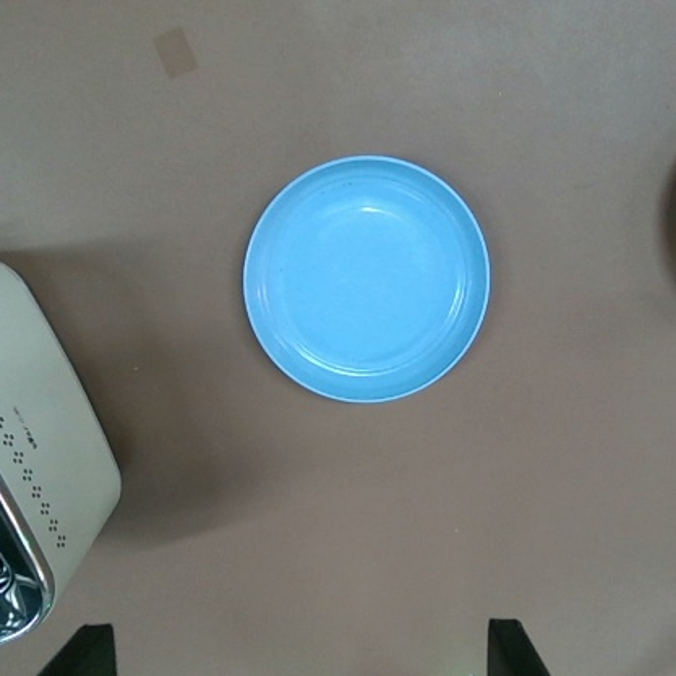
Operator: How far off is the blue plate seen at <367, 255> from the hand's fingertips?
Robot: 39.3 centimeters.
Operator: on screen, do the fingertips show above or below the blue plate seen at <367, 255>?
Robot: Below.
